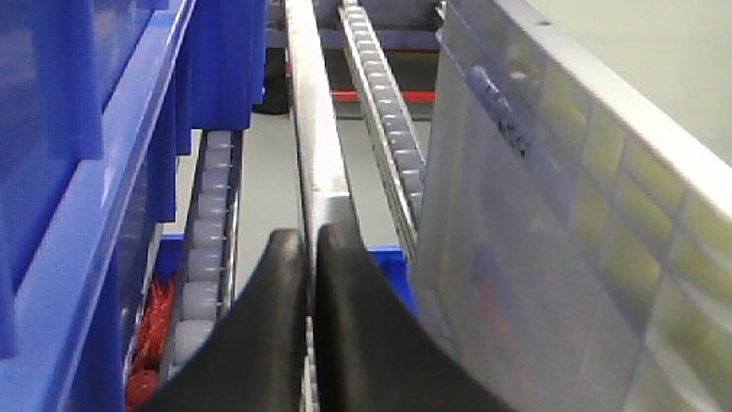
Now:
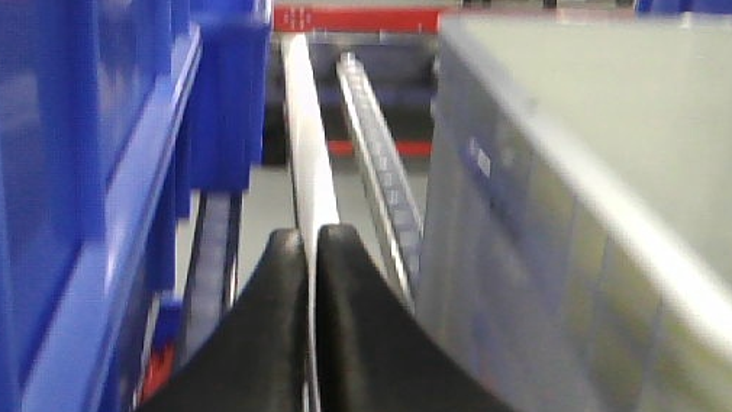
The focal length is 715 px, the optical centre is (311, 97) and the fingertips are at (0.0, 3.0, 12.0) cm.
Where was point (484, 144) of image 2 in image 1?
[492, 69]
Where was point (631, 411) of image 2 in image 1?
[645, 306]
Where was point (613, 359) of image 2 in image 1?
[628, 256]
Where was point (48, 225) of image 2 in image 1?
[44, 143]
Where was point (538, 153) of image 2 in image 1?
[551, 66]
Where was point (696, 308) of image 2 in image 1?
[720, 197]
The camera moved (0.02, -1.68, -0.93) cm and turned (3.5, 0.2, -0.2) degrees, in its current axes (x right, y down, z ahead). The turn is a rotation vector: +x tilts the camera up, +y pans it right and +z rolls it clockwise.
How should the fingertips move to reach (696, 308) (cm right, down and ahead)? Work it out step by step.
Match in image 1: (720, 197)
Lens distortion: small
Corrected for the turn = (720, 197) rotated by (-3.5, -0.2, 0.2) degrees = (721, 243)
Parallax in y = 243 - 308 = -65 px
Pixels from centre = 243 - 97 = 146 px
Depth = (focal length * move down - pixels from centre * move ahead) / parallax = (715 * (-1.68) - 146 * (-0.93)) / (-65) = (-1201.2 - (-135.78)) / (-65) = -1065.42 / (-65) = 16.4 cm
Right of the camera = (x - centre x) * depth / focal length = (696 - 311) * 16.4 / 715 = 8.8 cm
Down from the camera = (y - centre y) * depth / focal length = (308 - 97) * 16.4 / 715 = 4.8 cm
Offset = (right, down, depth) - fingertips = (8.8, 4.8, 16.4) - (0.0, 3.0, 12.0) = (8.8, 1.8, 4.4) cm
Between the fingers? no
